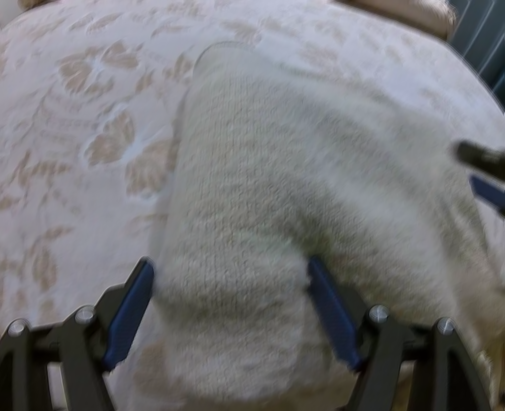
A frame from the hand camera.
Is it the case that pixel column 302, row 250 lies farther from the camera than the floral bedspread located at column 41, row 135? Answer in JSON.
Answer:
{"answer": false}
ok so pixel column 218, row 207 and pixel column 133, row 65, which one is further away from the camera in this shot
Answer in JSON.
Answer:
{"answer": "pixel column 133, row 65"}
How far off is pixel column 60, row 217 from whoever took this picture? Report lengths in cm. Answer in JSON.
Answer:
{"answer_cm": 16.0}
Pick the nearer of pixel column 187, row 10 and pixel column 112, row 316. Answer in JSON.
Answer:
{"answer": "pixel column 112, row 316"}
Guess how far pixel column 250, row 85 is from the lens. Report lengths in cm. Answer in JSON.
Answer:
{"answer_cm": 14.2}
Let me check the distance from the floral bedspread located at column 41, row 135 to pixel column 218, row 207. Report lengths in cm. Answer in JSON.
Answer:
{"answer_cm": 23.0}
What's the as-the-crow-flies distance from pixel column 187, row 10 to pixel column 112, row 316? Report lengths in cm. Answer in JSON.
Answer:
{"answer_cm": 50.0}
